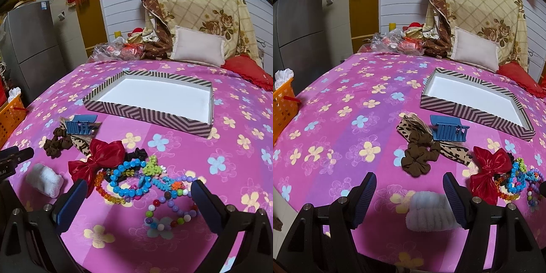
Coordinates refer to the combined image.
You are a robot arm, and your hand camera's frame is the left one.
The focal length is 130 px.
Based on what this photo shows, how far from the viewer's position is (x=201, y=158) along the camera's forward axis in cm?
19.9

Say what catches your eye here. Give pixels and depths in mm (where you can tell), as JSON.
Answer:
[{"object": "white fluffy scrunchie", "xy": [44, 182], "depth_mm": 170}, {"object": "brown scrunchie", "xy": [56, 143], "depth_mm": 244}, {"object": "red bow", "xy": [101, 159], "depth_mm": 203}, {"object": "grey fridge", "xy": [32, 48]}, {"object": "orange basket", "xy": [3, 124]}, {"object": "striped box", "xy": [149, 116], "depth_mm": 261}]

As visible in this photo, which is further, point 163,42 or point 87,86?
point 163,42

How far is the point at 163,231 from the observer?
0.131 m

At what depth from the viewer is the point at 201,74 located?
0.449m

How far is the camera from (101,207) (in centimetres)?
16.4

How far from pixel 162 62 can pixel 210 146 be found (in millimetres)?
608

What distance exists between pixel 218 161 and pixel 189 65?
58.0 cm

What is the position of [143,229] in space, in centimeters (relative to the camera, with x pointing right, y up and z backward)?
(0.9, -12.1, -13.6)

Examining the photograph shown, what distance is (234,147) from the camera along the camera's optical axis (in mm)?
201

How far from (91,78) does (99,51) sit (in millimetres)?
413

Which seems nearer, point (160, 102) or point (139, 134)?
point (139, 134)

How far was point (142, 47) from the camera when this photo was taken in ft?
2.760

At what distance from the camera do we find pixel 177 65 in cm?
55.0

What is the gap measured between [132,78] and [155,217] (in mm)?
461

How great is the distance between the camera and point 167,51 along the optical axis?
31.03 inches

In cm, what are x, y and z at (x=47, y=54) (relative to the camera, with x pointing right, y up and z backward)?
(-94.4, 90.2, -91.7)

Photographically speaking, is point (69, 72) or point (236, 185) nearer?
point (236, 185)
